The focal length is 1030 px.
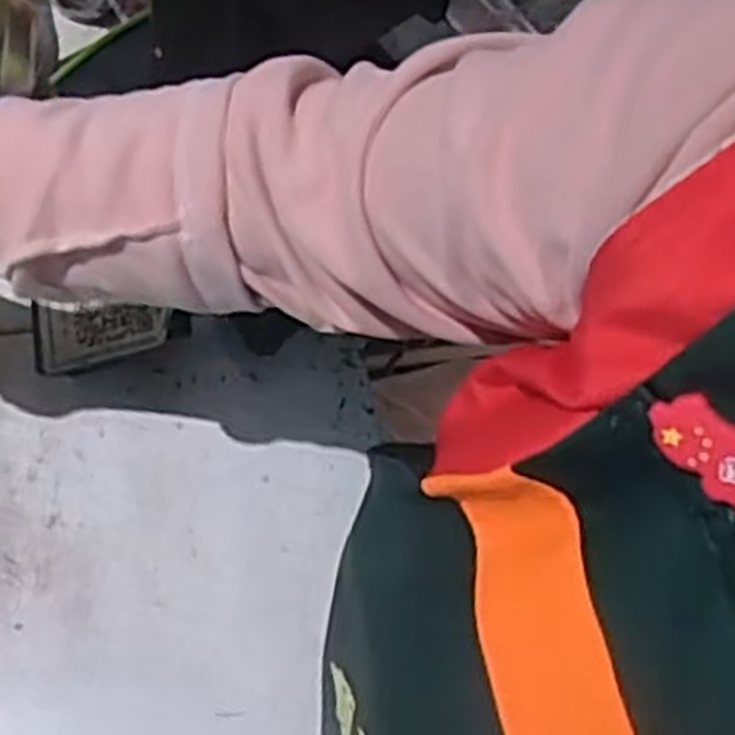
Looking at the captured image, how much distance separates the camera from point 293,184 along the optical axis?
1.268ft

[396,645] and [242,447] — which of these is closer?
[396,645]

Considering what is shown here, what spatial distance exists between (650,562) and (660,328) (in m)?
0.05

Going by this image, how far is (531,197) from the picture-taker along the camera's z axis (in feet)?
0.95

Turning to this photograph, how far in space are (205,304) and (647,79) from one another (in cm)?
23.0

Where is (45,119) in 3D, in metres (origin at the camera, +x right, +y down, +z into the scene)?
(-0.134, -0.102, 0.407)

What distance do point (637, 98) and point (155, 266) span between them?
0.22m

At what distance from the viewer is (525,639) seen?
0.927 feet

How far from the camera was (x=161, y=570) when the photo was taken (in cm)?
64.0

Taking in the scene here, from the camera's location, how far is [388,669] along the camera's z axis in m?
0.34

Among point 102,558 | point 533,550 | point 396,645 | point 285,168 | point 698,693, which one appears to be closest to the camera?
point 698,693

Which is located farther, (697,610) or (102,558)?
(102,558)

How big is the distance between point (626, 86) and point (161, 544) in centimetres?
46.4

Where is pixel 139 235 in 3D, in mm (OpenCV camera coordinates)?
(-91, -52, 399)

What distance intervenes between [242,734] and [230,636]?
5.2cm

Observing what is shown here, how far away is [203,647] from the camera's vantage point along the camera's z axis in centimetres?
62.7

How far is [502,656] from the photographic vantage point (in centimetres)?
29.0

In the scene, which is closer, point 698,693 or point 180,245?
point 698,693

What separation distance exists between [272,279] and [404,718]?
6.83 inches

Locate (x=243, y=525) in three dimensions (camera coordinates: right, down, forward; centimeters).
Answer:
(-7.9, 9.6, 66.0)

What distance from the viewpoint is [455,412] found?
386 millimetres

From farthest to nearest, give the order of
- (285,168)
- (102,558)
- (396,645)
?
(102,558) > (285,168) > (396,645)

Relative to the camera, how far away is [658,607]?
0.838ft
